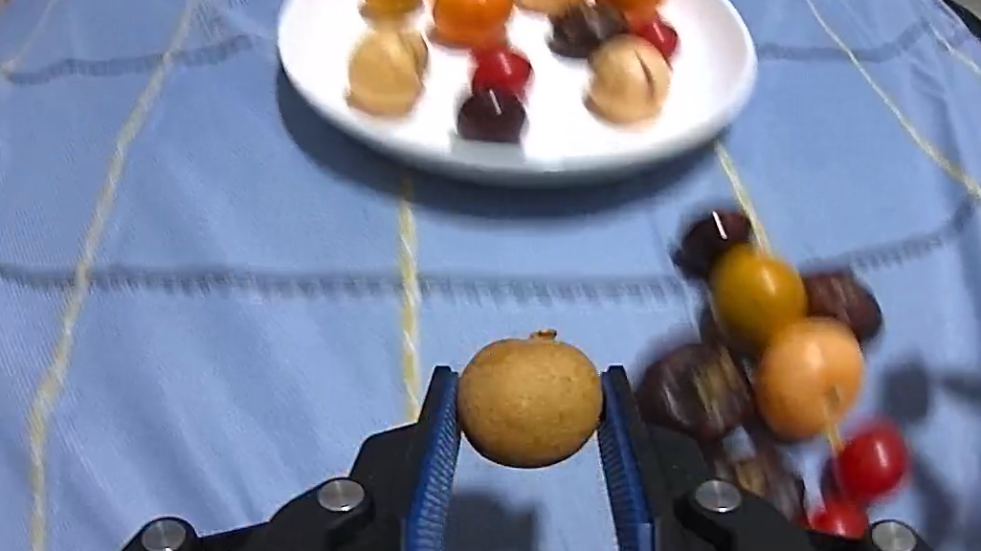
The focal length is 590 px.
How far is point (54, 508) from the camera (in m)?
0.150
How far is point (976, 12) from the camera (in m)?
1.197
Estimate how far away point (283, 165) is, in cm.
26.0
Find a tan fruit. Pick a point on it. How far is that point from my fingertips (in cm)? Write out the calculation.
Where the fingertips would meet: at (525, 394), depth ≈ 13.1 cm
Tan fruit: at (528, 401), depth ≈ 10.6 cm
Ahead = object depth - fingertip depth = 10.6 - 13.1 = -2.5 cm
Right of the fingertips ≈ 0.1 cm
Down from the fingertips ≈ -0.5 cm
Distance = √(ahead² + right² + down²) = √((-2.5)² + 0.1² + (-0.5)²) = 2.6 cm
